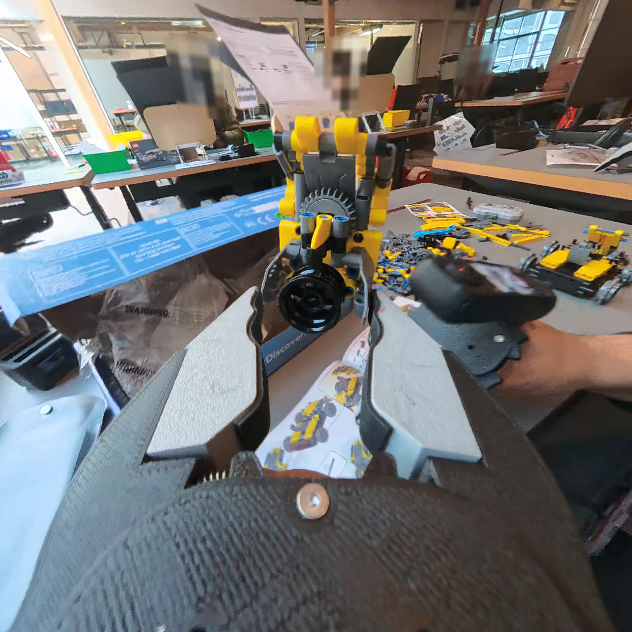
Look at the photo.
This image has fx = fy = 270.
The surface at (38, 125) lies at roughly three hundred ninety-eight centimetres from the camera.
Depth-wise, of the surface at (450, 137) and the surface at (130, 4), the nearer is the surface at (450, 137).
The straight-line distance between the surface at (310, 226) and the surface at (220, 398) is eight centimetres.
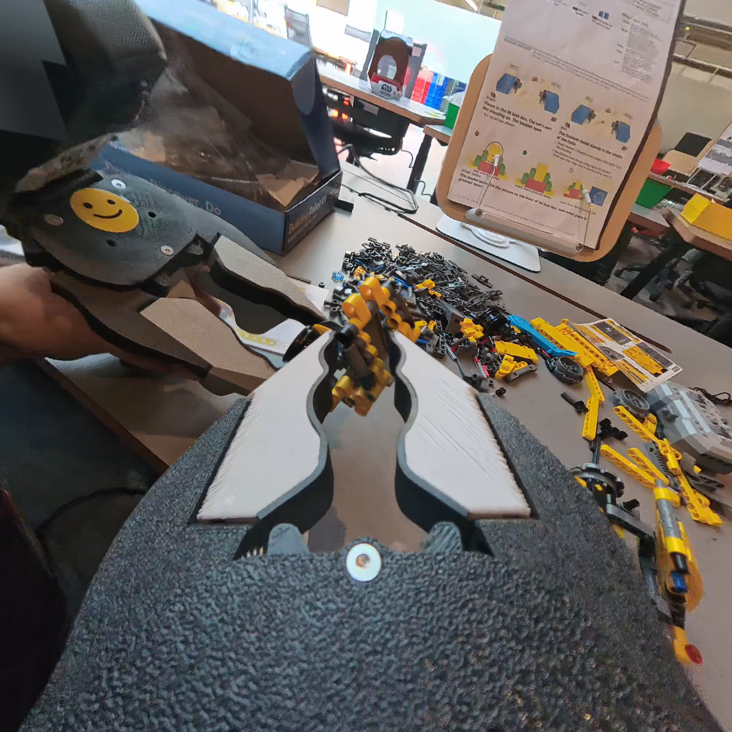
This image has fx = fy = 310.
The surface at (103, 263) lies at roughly fourteen centimetres from the camera.
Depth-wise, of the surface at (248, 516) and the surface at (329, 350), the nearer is the surface at (248, 516).
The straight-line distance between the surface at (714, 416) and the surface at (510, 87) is fifty-three centimetres.
